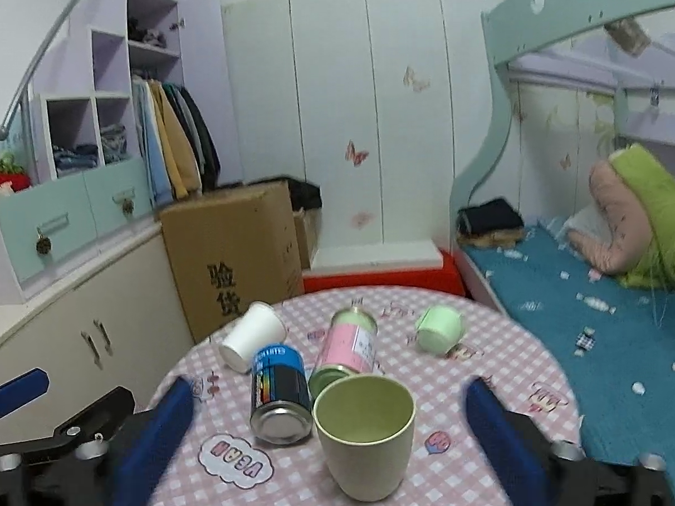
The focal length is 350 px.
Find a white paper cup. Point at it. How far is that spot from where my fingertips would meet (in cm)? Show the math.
Where the fingertips would meet: at (329, 379), depth: about 12.9 cm
White paper cup: at (260, 328), depth: about 47.9 cm
Forward = object depth - fingertip depth = 47.9 - 12.9 = 35.0 cm
Right of the fingertips: about -9.4 cm
Down from the fingertips: about 2.5 cm
Straight-line distance = sqrt(forward^2 + right^2 + down^2) = sqrt(35.0^2 + (-9.4)^2 + 2.5^2) = 36.3 cm
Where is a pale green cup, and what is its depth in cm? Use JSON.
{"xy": [362, 416], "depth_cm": 29.1}
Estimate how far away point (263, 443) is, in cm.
35.0
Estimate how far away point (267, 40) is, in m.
1.459
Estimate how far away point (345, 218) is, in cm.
184.6
